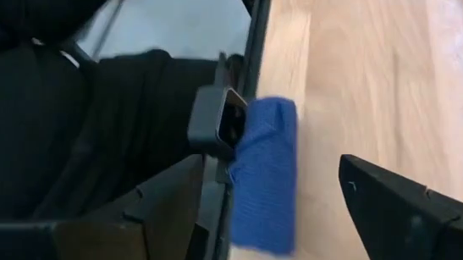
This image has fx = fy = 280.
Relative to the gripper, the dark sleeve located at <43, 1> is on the left.
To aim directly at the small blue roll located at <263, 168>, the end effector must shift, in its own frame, down.
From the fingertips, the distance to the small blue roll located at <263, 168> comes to 0.070m.
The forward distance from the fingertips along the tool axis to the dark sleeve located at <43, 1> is 0.325m.
